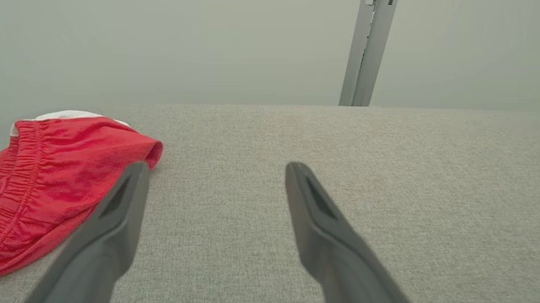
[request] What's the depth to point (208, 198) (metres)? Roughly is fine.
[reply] Close to 0.30m.
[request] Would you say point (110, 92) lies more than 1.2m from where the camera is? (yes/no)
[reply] No
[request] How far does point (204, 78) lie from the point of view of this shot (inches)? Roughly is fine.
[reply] Looks like 30in.
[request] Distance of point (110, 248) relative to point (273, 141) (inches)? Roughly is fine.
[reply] approx 13in
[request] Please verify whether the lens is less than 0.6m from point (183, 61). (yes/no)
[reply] No
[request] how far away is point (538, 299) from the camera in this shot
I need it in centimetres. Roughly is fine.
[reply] I'd say 26cm.
